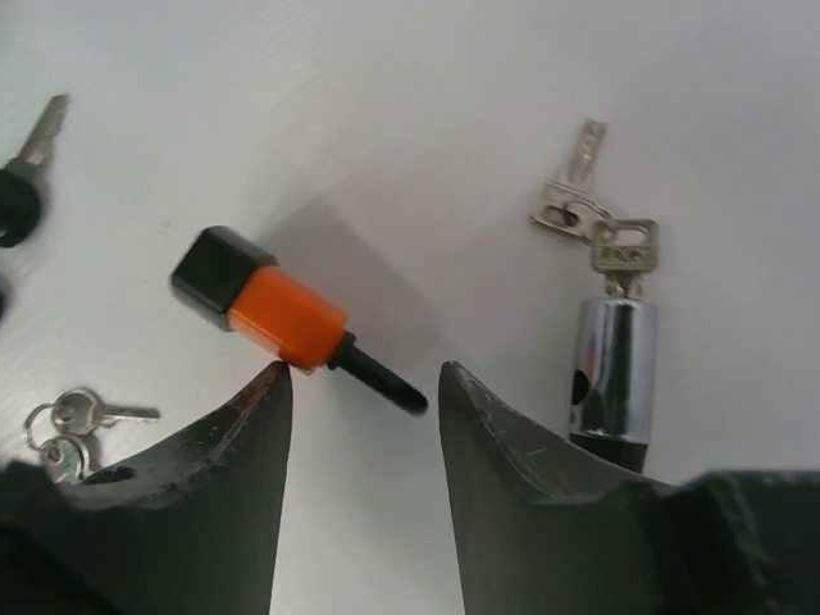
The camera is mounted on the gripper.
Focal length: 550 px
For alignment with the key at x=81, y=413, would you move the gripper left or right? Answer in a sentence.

I'm going with left.

